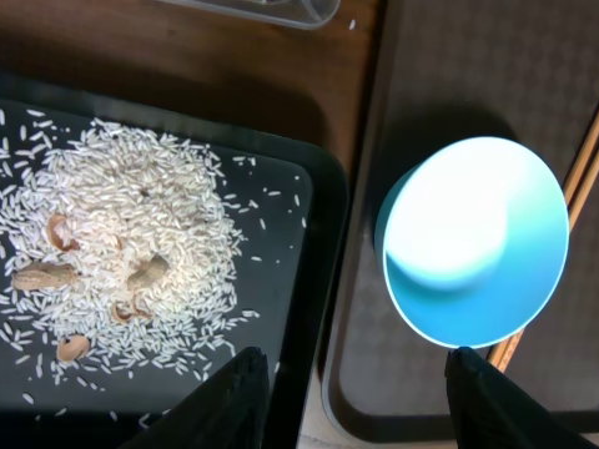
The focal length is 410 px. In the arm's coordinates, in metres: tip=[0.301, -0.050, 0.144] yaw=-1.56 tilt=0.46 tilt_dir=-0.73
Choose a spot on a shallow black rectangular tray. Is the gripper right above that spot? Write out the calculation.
Shallow black rectangular tray: at (283, 287)
Where the gripper would land: (271, 252)
Offset right in the image: about 0.008 m
Offset up in the image: about -0.021 m
Image right, in the arm's axes = (cos(yaw), sin(yaw)) = (cos(-1.56), sin(-1.56)) = (0.011, -1.000)
Image up, in the arm's axes = (-sin(yaw), cos(yaw)) = (1.000, 0.011)
Move = offset right * image right + offset up * image up = 0.008 * (0.011, -1.000) + (-0.021) * (1.000, 0.011) = (-0.021, -0.008) m
Goal = tip + move = (0.301, -0.050) + (-0.021, -0.008) = (0.280, -0.058) m
Distance to move = sqrt((-0.021)^2 + (-0.008)^2) = 0.022 m
Lined up (within 0.02 m)? 0.022 >= 0.02, so no
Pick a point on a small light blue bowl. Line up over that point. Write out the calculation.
Small light blue bowl: at (472, 217)
Where the gripper would land: (271, 252)
Offset right in the image: about 0.129 m
Offset up in the image: about 0.019 m
Image right, in the arm's axes = (cos(yaw), sin(yaw)) = (cos(-1.56), sin(-1.56)) = (0.011, -1.000)
Image up, in the arm's axes = (-sin(yaw), cos(yaw)) = (1.000, 0.011)
Move = offset right * image right + offset up * image up = 0.129 * (0.011, -1.000) + 0.019 * (1.000, 0.011) = (0.020, -0.129) m
Goal = tip + move = (0.301, -0.050) + (0.020, -0.129) = (0.321, -0.179) m
Distance to move = sqrt(0.020^2 + (-0.129)^2) = 0.131 m
Lined up before the move (within 0.02 m)? 0.131 >= 0.02, so no
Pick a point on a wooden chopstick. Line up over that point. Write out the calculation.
Wooden chopstick: at (578, 191)
Where the gripper would land: (271, 252)
Offset right in the image: about 0.223 m
Offset up in the image: about 0.036 m
Image right, in the arm's axes = (cos(yaw), sin(yaw)) = (cos(-1.56), sin(-1.56)) = (0.011, -1.000)
Image up, in the arm's axes = (-sin(yaw), cos(yaw)) = (1.000, 0.011)
Move = offset right * image right + offset up * image up = 0.223 * (0.011, -1.000) + 0.036 * (1.000, 0.011) = (0.038, -0.223) m
Goal = tip + move = (0.301, -0.050) + (0.038, -0.223) = (0.339, -0.273) m
Distance to move = sqrt(0.038^2 + (-0.223)^2) = 0.226 m
Lined up before the move (within 0.02 m)? 0.226 >= 0.02, so no
